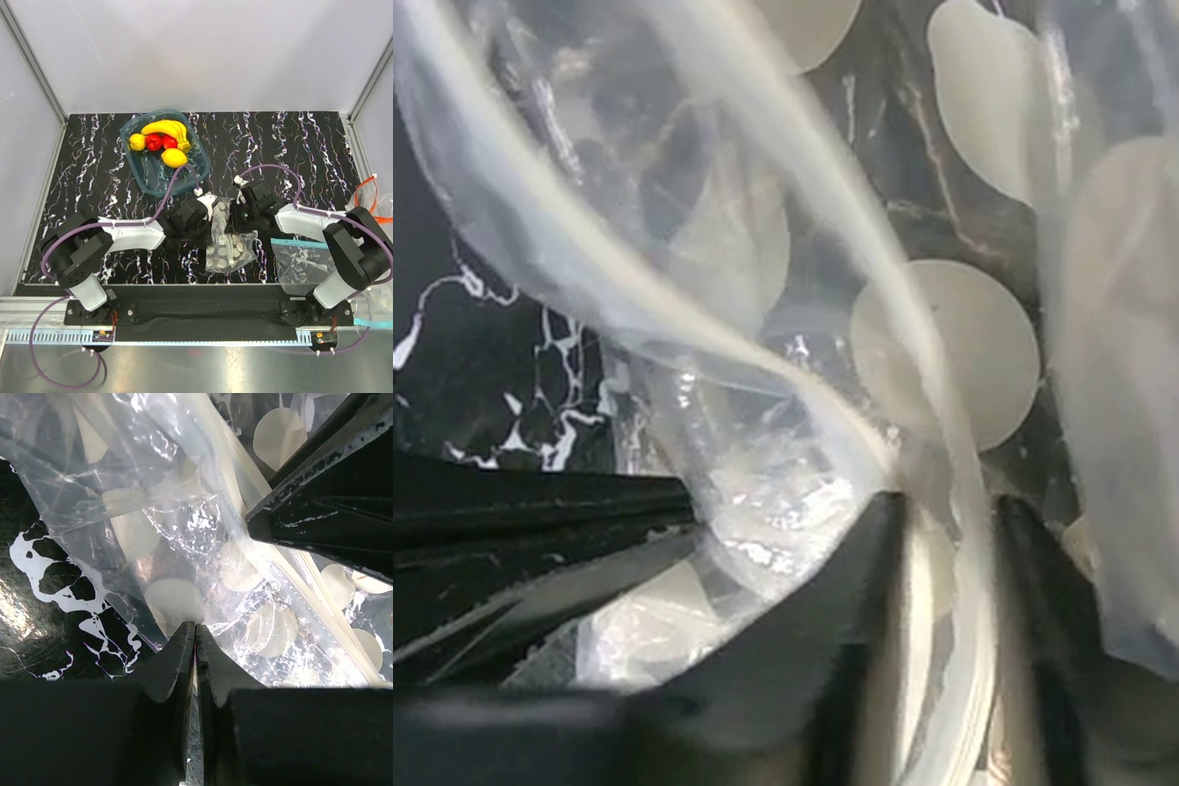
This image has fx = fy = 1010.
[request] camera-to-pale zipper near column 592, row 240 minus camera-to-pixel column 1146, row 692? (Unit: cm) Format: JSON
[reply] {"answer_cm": 10.8}
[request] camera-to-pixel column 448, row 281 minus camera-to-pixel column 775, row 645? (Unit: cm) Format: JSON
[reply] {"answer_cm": 12.3}
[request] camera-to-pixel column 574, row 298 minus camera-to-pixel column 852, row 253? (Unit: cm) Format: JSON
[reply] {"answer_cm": 4.5}
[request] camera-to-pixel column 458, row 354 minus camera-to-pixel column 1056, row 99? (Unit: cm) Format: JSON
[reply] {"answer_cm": 9.8}
